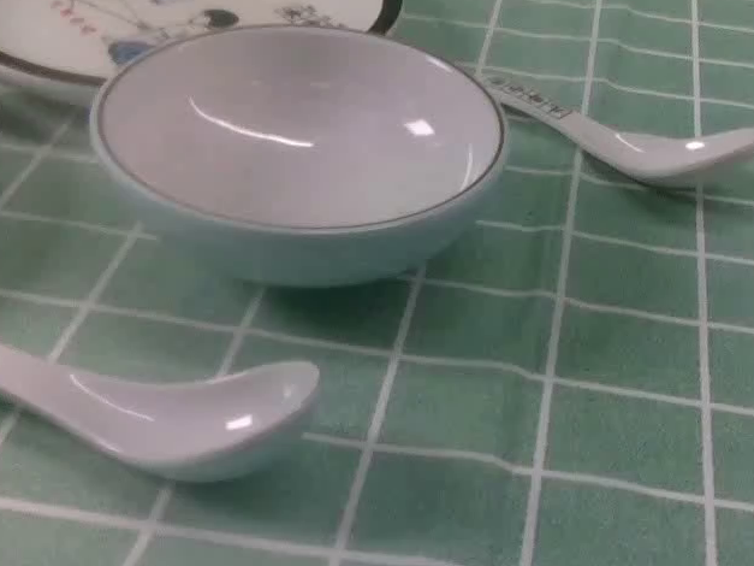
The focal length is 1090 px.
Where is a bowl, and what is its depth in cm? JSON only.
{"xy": [300, 154], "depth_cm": 39.7}
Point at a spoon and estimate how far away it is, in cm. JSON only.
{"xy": [111, 401], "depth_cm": 30.2}
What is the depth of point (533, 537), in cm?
28.7
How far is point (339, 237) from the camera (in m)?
0.302
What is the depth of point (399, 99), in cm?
38.9
